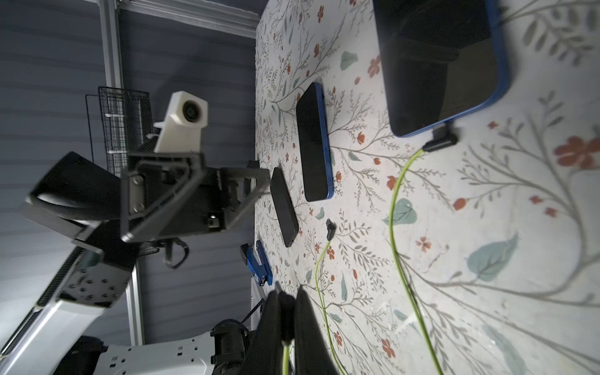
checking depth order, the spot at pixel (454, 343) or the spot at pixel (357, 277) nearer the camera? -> The spot at pixel (454, 343).
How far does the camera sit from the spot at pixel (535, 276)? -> About 10.0 cm.
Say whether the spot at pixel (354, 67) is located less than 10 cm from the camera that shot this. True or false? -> False.
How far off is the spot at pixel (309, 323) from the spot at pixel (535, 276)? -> About 11.3 cm.
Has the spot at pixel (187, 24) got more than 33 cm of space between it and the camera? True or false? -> True.
